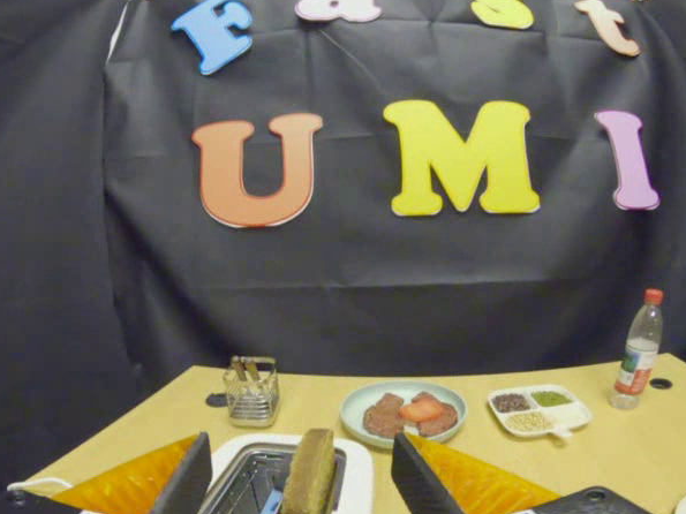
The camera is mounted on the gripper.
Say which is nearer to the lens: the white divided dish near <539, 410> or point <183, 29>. The white divided dish near <539, 410>, it seems.
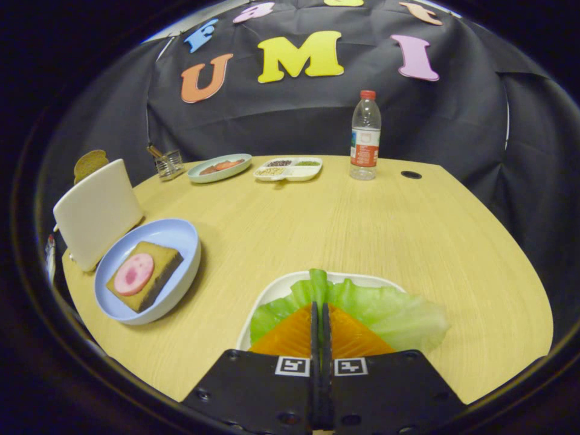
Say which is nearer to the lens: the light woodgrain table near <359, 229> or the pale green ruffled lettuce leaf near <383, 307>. The pale green ruffled lettuce leaf, it seems.
